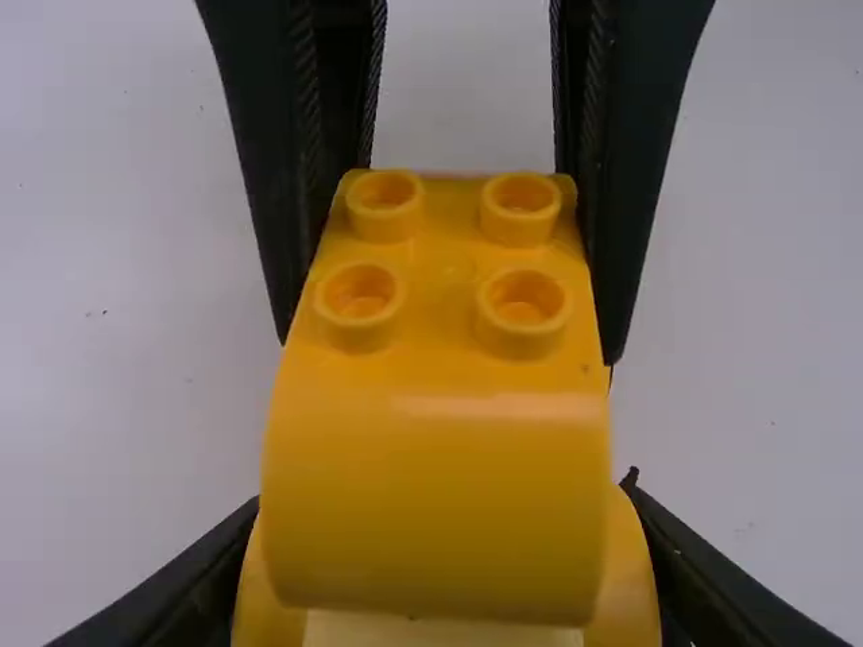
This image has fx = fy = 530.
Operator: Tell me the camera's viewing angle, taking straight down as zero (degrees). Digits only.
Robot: 35
